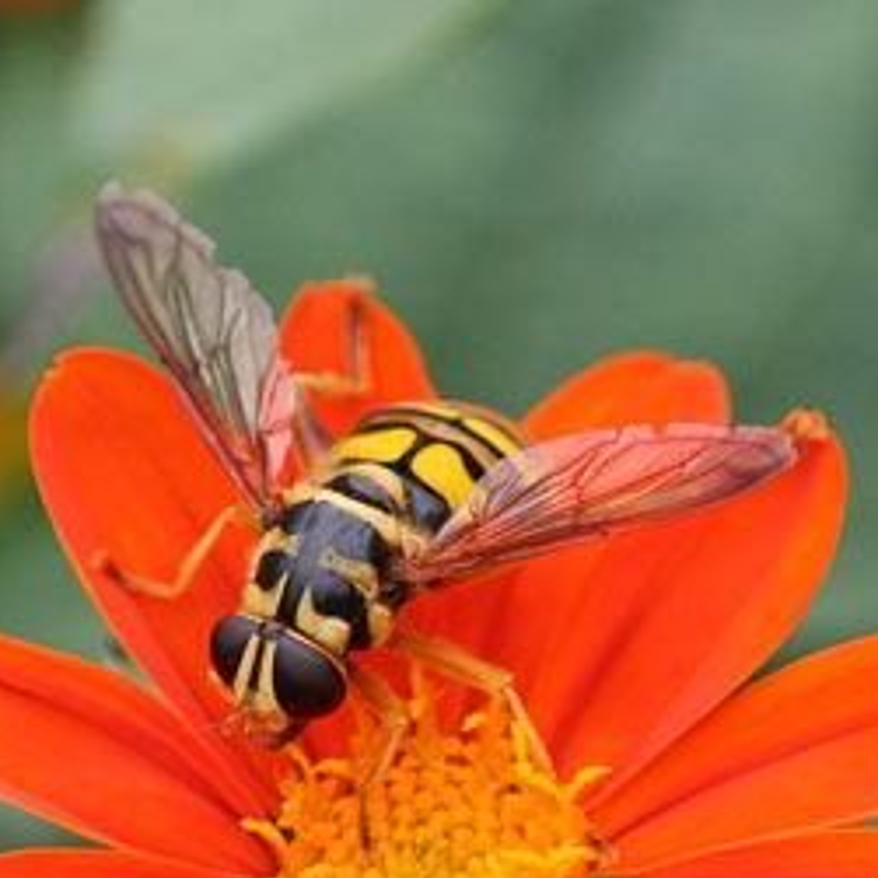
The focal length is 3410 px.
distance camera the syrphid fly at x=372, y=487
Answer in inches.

6.6 in, roughly.

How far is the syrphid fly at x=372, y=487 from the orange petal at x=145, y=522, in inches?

Close to 0.4 in.

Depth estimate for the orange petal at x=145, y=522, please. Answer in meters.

The depth is 0.168 m.

